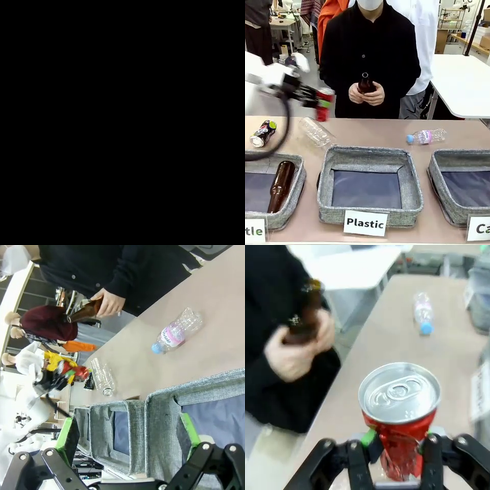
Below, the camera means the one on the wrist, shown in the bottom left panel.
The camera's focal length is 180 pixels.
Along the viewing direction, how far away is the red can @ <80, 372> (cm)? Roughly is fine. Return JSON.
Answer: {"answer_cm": 78}
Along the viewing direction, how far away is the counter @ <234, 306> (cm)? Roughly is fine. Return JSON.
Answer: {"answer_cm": 34}
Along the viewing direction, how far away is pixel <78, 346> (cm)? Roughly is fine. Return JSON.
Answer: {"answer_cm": 250}
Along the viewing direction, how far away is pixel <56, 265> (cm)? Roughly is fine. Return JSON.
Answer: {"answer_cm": 62}
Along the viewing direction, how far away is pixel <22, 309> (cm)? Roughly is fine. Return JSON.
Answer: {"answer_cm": 385}
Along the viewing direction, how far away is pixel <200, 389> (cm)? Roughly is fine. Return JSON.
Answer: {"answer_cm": 37}
